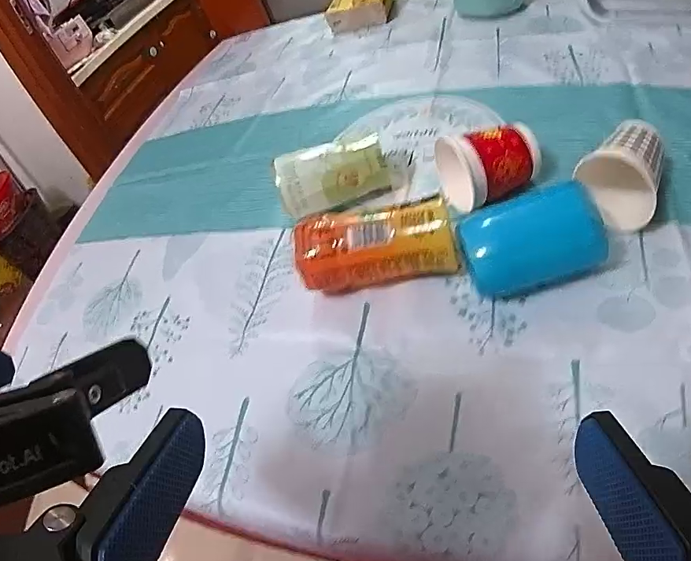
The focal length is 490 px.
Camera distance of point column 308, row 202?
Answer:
Along the camera's viewing axis, point column 308, row 202 is 46.5 cm out.
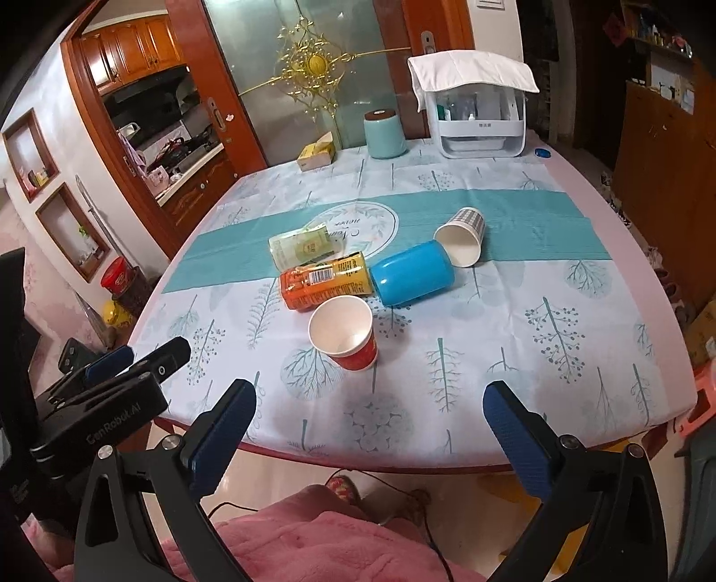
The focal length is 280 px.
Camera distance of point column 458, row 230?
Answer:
Along the camera's viewing axis, point column 458, row 230 is 38.1 cm out.
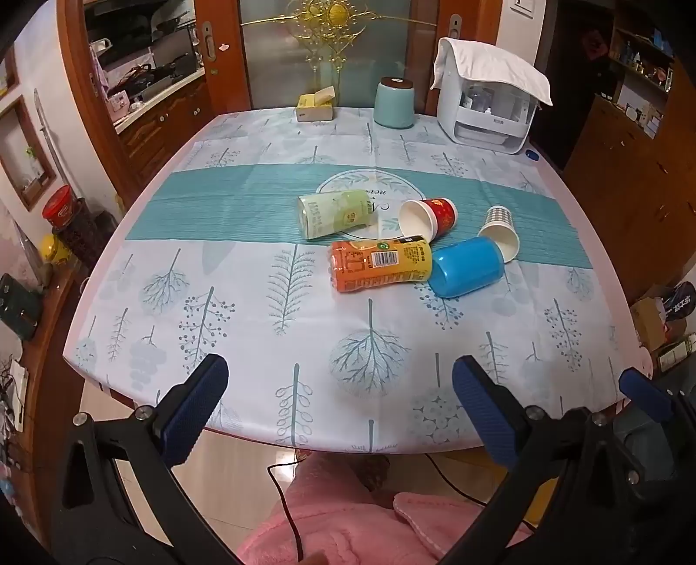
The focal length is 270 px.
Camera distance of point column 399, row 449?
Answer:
Along the camera's viewing axis, point column 399, row 449 is 25.4 cm out.
